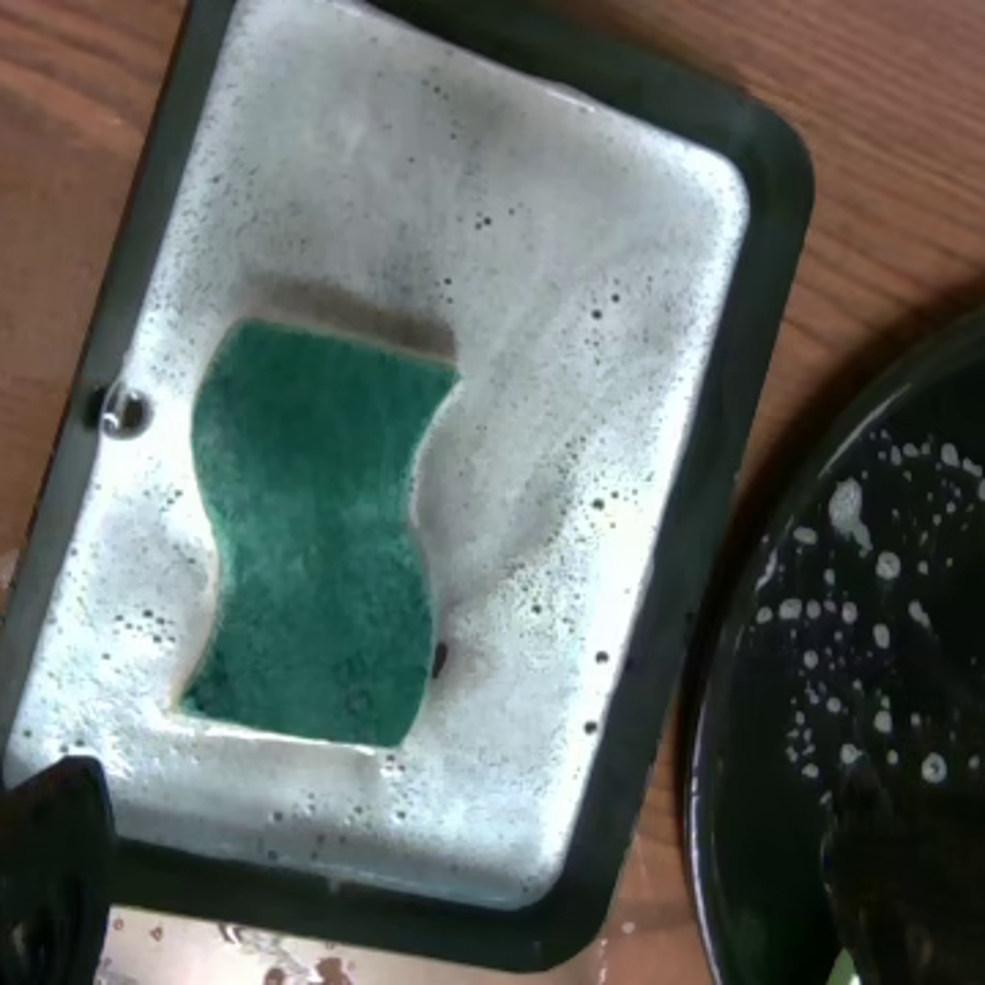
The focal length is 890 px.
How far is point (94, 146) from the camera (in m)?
0.261
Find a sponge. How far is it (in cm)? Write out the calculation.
Pixel: (318, 534)
Edges: (295, 733), (330, 335)
Span in the image = sqrt((330 - 295)^2 + (733 - 335)^2) = 400 px
Actual span: about 11.3 cm
Depth = focal length * actual span / span in the image = 890 * 11.3 / 400 = 25.1 cm
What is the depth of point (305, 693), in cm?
25.2
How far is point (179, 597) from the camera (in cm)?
25.8
